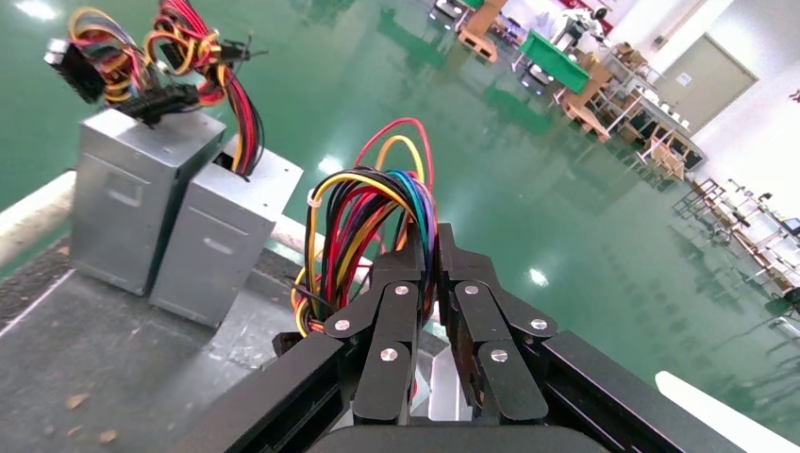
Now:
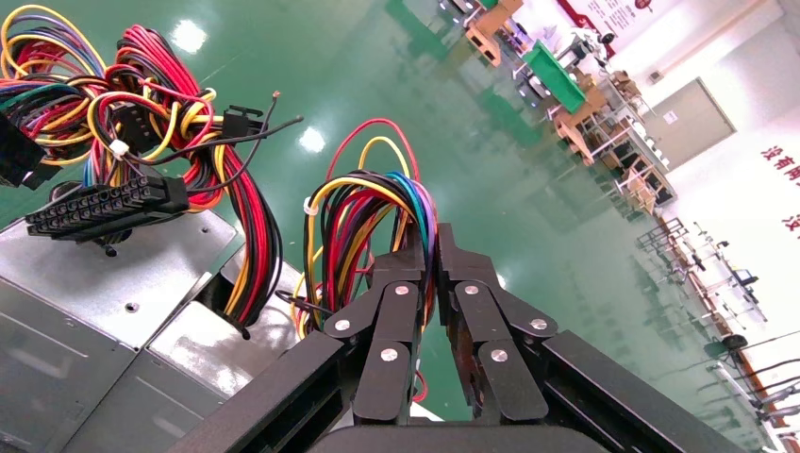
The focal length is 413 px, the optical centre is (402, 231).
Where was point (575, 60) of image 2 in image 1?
[572, 42]
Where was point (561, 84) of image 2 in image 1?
[562, 67]
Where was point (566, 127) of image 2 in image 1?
[575, 108]
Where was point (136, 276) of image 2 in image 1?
[170, 138]
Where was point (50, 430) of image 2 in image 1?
[135, 261]
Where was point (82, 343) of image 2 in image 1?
[145, 172]
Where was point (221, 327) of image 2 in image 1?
[223, 170]
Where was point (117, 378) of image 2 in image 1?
[167, 199]
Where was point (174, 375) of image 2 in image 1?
[197, 188]
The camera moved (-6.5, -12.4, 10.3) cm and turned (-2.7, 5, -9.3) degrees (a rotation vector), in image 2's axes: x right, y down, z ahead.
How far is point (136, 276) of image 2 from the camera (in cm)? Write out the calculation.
Match in image 1: (170, 138)
Lens distortion: small
Without the rotation = (170, 138) rotated by (2.7, -5, 9.3) degrees = (138, 70)
Shift in y = 70 - 276 = -206 px
Pixels from centre = 70 - 231 = -161 px
Depth = (focal length * move down - pixels from centre * move ahead) / shift = (413 * (-12.4) - (-161) * 10.3) / (-206) = (-5121.2 - (-1658.3)) / (-206) = -3462.9 / (-206) = 16.8 cm
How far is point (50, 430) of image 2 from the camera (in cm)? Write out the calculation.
Match in image 1: (135, 261)
Lens distortion: small
Without the rotation = (135, 261) rotated by (2.7, -5, 9.3) degrees = (81, 194)
Shift in y = 194 - 430 = -236 px
Pixels from centre = 194 - 231 = -37 px
Depth = (focal length * move down - pixels from centre * move ahead) / shift = (413 * (-12.4) - (-37) * 10.3) / (-236) = (-5121.2 - (-381.1)) / (-236) = -4740.1 / (-236) = 20.1 cm
